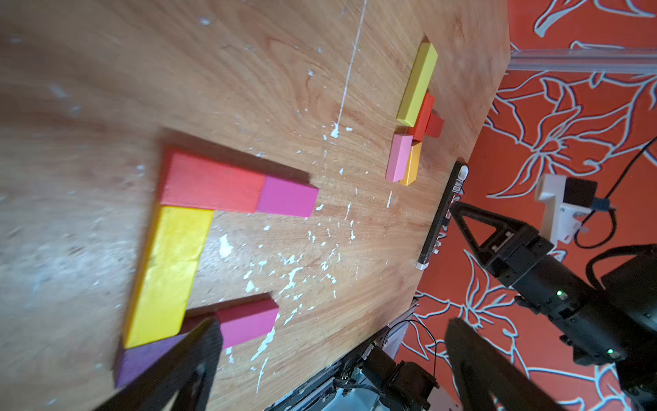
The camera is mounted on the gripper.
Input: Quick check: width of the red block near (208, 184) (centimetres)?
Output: Approximately 2.9 cm
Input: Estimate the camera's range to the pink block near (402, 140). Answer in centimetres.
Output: Approximately 30.3 cm
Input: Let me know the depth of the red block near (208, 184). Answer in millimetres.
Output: Approximately 143 mm
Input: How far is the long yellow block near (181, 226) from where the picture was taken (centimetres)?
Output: Approximately 14.1 cm
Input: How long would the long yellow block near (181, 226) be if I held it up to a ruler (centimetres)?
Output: Approximately 8.8 cm
